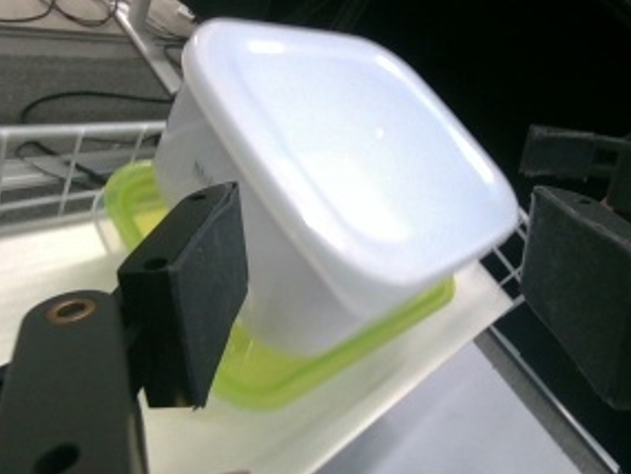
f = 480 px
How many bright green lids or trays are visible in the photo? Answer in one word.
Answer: One
Of pixel (297, 382) and the white tub @ (328, 187), which one is farther from the camera?
Answer: Pixel (297, 382)
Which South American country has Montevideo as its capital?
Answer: Uruguay
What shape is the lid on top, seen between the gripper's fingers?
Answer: A rounded rectangle
Say how far pixel (594, 313) is from the white tub @ (328, 187). Use m.
Answer: 0.087 m
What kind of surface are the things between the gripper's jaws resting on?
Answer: They are resting on a pale, flat sheet or board next to a white wire rack.
